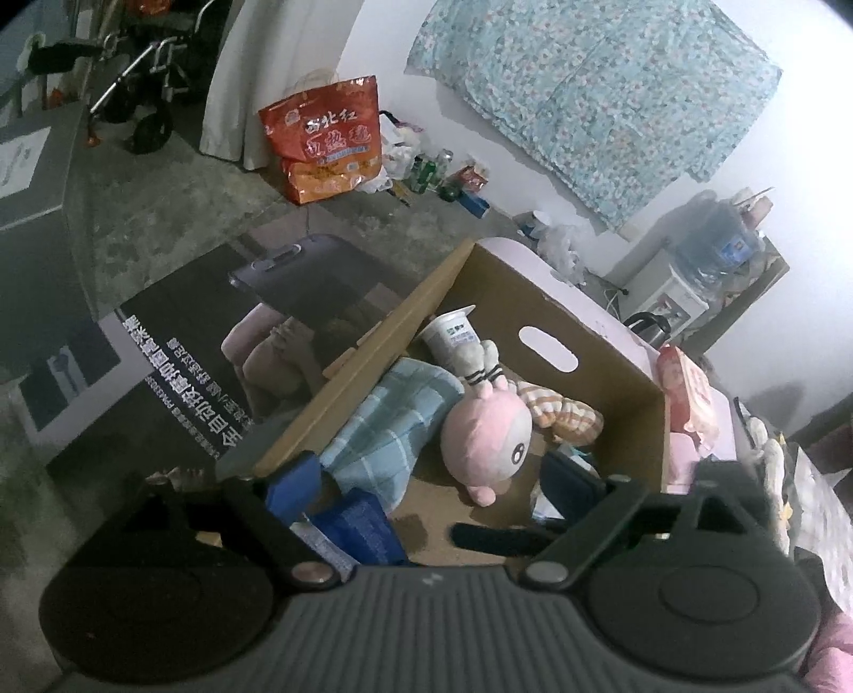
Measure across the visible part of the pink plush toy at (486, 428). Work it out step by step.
Real size ≈ 13.0 cm
Opposite edges: (475, 501), (497, 360)
Apparent size = √((497 − 475)² + (501 − 360)²) = 143 px
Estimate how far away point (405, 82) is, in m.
1.449
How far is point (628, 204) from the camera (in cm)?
151.3
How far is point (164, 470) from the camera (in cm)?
30.0
